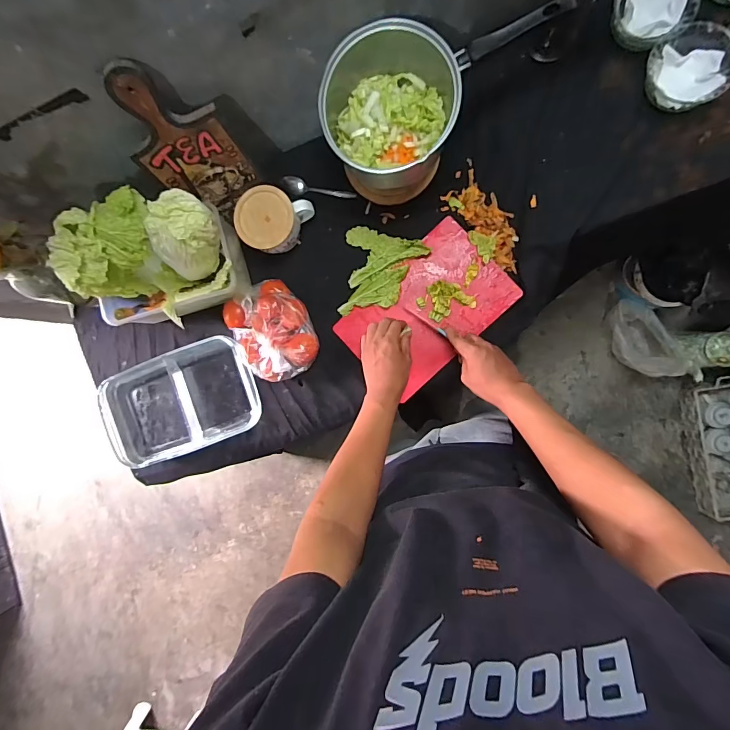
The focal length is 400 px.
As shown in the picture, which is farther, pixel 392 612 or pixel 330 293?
pixel 330 293

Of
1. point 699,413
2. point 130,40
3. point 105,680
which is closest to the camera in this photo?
point 130,40

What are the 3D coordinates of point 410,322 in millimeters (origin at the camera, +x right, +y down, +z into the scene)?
(79, -73, 681)

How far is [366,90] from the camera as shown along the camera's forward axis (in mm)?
612

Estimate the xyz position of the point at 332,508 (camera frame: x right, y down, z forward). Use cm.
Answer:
(-3.5, 15.4, 42.6)

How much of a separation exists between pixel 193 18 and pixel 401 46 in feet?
0.989

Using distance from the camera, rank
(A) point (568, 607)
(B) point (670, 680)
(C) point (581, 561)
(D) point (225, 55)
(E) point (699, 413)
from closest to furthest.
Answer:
(B) point (670, 680) → (A) point (568, 607) → (C) point (581, 561) → (D) point (225, 55) → (E) point (699, 413)

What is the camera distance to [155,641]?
154.6 cm

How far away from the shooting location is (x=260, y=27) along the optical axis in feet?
1.588

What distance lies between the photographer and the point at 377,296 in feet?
2.240

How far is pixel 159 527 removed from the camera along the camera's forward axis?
1.543 meters

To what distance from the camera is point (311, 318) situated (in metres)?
0.711

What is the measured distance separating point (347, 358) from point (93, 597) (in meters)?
1.633

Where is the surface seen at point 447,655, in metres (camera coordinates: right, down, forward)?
(0.049, 0.171, 0.233)

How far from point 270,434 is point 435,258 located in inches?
16.96

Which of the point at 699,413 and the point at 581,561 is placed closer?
the point at 581,561

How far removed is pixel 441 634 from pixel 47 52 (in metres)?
0.665

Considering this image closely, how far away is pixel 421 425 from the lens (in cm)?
134.4

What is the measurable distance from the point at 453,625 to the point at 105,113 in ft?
2.299

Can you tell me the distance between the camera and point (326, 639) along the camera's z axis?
26.5cm

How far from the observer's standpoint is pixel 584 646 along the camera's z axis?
228 millimetres

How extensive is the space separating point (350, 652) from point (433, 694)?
2.38 inches
